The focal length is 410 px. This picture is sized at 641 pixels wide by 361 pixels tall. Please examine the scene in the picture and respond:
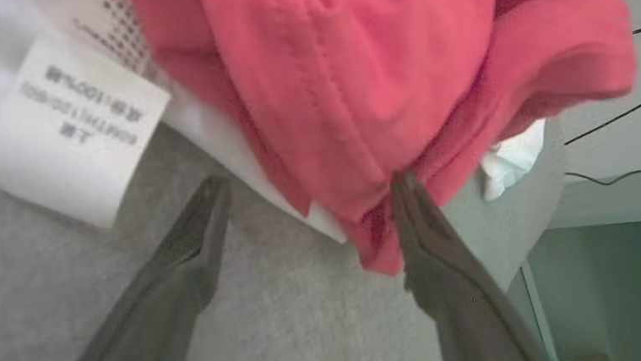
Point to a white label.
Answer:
[80, 132]

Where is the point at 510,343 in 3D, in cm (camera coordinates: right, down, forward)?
(2.9, 2.5, 6.5)

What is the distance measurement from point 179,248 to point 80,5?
0.047 m

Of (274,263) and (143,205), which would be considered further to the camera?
(274,263)

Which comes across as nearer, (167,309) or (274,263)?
(167,309)

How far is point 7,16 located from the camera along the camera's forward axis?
63 mm

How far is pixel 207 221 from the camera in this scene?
3.35 inches

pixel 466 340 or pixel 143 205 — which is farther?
pixel 143 205

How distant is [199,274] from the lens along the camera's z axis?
0.078 m

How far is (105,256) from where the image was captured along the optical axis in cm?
9.5

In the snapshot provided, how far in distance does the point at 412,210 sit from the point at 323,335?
0.087 meters

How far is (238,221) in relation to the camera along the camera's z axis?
4.90 inches

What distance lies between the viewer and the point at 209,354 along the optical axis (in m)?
0.120

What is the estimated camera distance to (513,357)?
63mm

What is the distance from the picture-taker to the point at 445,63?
0.094 metres

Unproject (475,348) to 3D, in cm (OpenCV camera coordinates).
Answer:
(2.4, 2.6, 6.6)

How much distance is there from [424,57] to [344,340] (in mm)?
122
